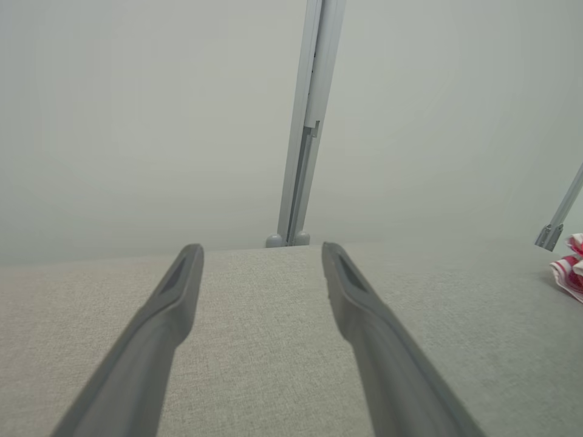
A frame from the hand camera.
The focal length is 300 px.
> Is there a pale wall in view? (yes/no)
yes
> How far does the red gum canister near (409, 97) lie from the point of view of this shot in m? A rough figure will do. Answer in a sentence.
I can't answer that: there isn't a red gum canister in the photo.
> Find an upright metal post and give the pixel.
(303, 122)
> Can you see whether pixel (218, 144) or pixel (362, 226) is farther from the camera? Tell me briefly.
Looks like pixel (362, 226).
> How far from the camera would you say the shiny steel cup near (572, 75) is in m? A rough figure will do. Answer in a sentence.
I can't answer that: there isn't a shiny steel cup in the photo.
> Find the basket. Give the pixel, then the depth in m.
I can't see the basket here.
